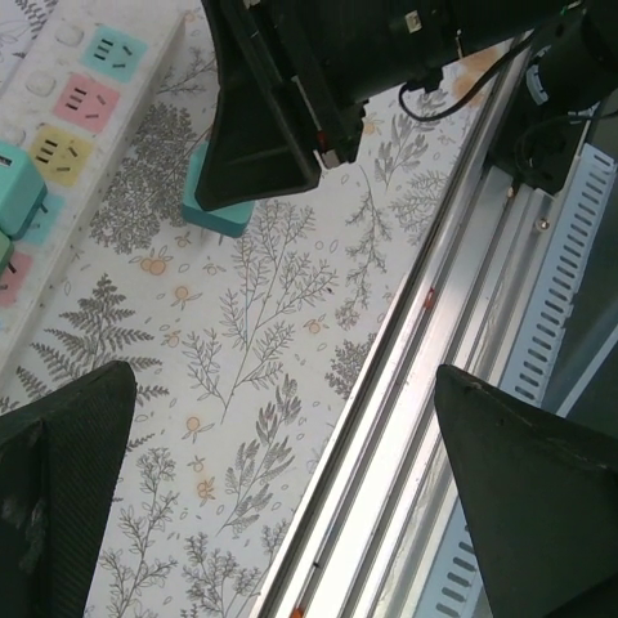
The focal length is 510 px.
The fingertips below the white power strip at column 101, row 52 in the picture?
yes
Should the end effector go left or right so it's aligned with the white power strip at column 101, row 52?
left
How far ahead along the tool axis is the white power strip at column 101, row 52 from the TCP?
268mm
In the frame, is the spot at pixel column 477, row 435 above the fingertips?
no
